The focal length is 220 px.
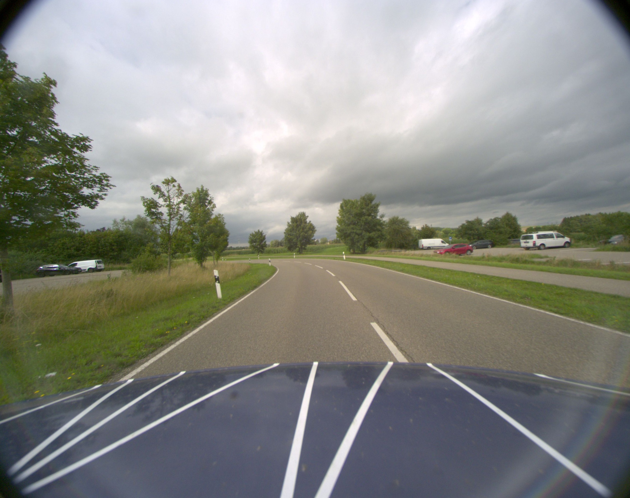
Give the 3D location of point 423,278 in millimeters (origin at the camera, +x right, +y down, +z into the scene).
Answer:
(4949, 1235, 10216)

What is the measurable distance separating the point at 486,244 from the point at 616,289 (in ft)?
112

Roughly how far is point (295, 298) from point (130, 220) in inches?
2215

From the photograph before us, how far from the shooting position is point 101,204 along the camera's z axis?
6883mm

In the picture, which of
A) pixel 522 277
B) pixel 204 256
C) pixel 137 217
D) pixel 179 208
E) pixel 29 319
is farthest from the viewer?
pixel 137 217

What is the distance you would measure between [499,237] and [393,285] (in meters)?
38.5

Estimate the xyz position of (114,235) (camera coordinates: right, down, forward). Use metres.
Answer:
(-37.40, -2.87, 40.91)

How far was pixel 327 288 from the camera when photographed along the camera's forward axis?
9.12 m

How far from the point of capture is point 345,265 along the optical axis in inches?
782

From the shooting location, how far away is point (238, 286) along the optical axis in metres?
11.6

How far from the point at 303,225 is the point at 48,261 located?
4438 centimetres

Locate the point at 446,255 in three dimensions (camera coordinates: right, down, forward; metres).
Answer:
(14.23, 0.48, 24.20)

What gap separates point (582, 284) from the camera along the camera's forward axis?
8.29 meters

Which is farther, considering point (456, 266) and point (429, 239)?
point (429, 239)

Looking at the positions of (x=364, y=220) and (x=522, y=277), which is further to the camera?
(x=364, y=220)

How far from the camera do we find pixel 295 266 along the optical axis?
24639 mm

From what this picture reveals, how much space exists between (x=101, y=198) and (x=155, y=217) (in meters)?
6.84

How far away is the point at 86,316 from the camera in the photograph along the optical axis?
20.8 feet

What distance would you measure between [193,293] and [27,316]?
478 cm

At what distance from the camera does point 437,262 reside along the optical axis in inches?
744

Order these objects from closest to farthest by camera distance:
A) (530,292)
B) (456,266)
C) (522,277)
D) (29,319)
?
(29,319)
(530,292)
(522,277)
(456,266)

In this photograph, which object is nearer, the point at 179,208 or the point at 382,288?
the point at 382,288

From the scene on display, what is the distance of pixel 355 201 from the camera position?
1681 inches
